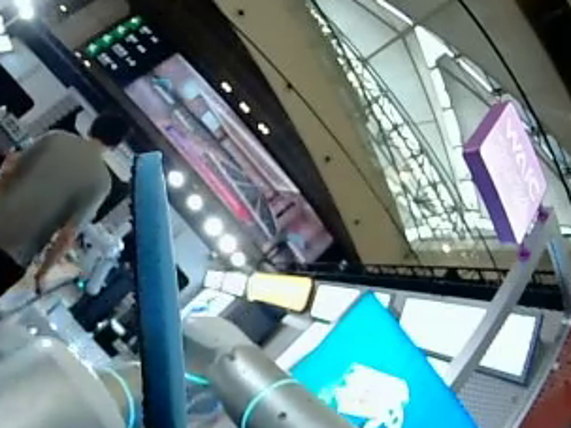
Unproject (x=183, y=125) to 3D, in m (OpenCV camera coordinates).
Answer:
(-1.607, -1.489, 6.331)

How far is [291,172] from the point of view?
686.3 centimetres

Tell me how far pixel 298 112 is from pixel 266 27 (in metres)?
1.407

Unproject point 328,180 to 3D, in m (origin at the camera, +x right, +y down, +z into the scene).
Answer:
(0.706, -0.549, 6.399)

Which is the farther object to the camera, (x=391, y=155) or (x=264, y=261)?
(x=264, y=261)

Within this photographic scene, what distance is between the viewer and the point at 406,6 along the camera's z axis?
4475 mm

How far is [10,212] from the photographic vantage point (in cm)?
152.0

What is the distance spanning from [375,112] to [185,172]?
10.569ft

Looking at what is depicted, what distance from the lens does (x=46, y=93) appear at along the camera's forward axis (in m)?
5.479

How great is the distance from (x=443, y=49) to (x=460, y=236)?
243.8cm

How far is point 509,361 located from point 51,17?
25.026ft

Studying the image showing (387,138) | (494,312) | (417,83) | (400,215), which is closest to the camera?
(494,312)

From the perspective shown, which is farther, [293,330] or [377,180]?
[377,180]

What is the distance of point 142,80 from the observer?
6.083 m

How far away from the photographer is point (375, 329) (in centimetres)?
135.7

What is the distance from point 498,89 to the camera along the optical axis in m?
4.078

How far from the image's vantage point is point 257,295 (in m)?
5.967

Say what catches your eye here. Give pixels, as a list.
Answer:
- insole [153, 310]
